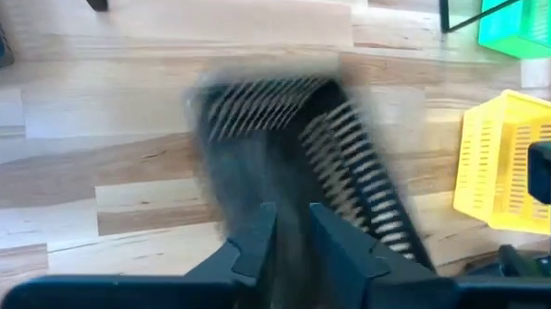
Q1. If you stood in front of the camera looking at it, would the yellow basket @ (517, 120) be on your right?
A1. No

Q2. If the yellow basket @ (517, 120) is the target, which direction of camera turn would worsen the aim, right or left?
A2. Left

